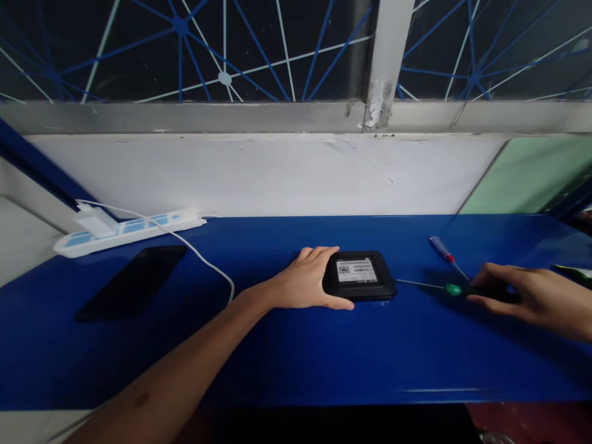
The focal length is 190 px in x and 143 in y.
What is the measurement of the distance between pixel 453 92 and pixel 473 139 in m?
0.143

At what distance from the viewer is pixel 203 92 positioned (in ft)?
1.308

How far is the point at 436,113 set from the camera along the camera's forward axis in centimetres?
37.3

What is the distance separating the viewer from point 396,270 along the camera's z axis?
1.113 ft

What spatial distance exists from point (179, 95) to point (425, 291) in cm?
63.1

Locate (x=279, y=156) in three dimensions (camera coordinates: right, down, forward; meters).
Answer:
(-0.029, -0.174, 0.395)

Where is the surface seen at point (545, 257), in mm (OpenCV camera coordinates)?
(807, 155, 496)

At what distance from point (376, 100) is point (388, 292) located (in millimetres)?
453

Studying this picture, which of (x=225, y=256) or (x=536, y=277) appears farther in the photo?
(x=225, y=256)

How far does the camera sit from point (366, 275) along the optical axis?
28.6 centimetres

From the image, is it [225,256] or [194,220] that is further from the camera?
[194,220]

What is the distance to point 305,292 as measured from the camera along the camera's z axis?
10.23 inches

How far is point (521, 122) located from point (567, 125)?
105 millimetres

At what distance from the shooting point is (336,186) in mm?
435

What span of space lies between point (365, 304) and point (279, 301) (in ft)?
0.400

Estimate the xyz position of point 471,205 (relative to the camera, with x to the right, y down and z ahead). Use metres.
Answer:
(0.450, -0.056, 0.425)

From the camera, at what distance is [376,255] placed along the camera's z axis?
32.0 cm

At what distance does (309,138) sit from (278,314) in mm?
378

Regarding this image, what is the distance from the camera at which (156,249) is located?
535 millimetres

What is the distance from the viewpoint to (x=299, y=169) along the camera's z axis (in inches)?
16.27
